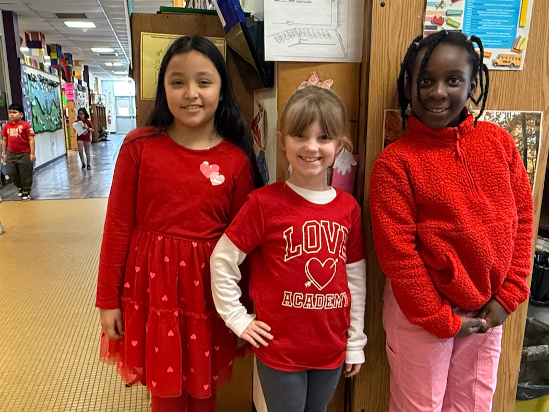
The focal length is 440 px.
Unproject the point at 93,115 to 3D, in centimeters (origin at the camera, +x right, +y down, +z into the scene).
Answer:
(-632, -319, 1610)

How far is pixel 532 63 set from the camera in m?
1.25

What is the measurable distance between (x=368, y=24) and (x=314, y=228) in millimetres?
603

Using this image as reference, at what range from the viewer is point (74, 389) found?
81.1 inches

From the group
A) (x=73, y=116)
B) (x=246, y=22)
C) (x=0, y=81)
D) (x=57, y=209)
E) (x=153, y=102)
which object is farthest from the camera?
(x=73, y=116)

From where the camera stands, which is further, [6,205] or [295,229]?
[6,205]

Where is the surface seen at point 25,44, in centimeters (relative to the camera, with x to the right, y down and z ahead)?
(-535, -349, 1006)

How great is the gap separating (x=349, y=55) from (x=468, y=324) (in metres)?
0.82

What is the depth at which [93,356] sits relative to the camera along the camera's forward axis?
234 centimetres

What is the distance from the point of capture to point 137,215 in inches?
49.1

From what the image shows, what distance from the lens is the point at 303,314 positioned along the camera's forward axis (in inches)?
42.4

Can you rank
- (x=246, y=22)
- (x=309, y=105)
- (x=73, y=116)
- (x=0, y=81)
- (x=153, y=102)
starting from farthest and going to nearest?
(x=73, y=116), (x=0, y=81), (x=153, y=102), (x=246, y=22), (x=309, y=105)

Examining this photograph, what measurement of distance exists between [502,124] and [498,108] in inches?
1.9

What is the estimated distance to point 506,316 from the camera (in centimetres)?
109

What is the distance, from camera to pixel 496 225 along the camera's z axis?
3.45 ft

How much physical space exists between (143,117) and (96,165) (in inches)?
354

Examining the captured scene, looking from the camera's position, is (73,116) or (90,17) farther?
(73,116)

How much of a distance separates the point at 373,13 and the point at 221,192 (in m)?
0.64

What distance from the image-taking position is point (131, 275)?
1.24 meters

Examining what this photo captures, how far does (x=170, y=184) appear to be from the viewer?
3.89 feet

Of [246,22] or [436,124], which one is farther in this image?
[246,22]

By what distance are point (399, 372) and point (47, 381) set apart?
170 centimetres

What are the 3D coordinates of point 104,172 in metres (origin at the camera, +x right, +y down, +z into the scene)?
(-3.26, -0.65, 8.86)
